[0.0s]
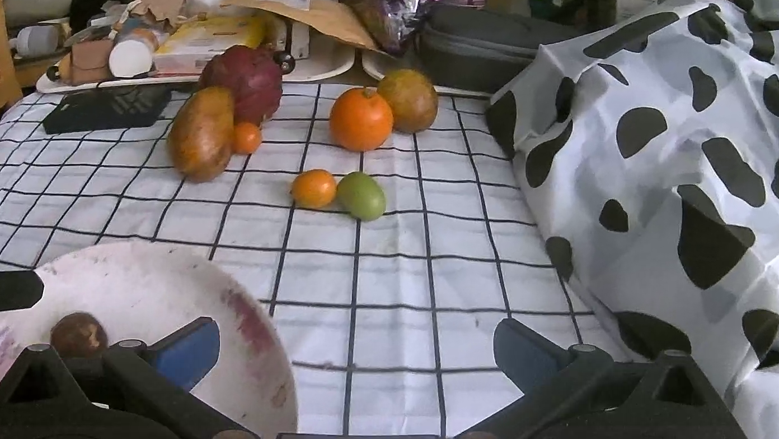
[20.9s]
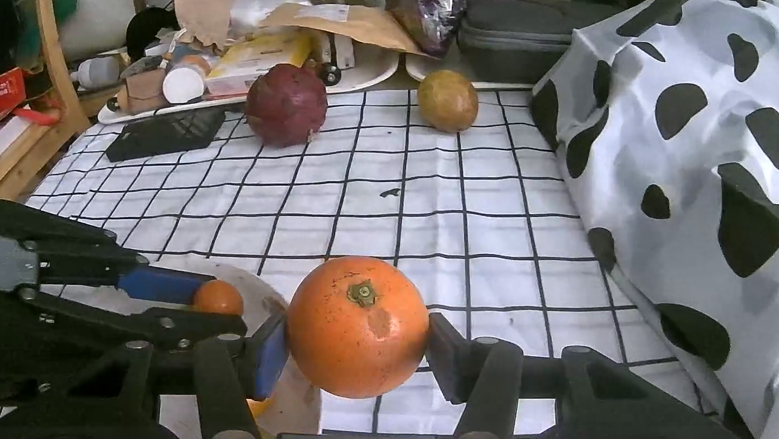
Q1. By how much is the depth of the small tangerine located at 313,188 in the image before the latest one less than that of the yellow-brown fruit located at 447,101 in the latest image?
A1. 0.059m

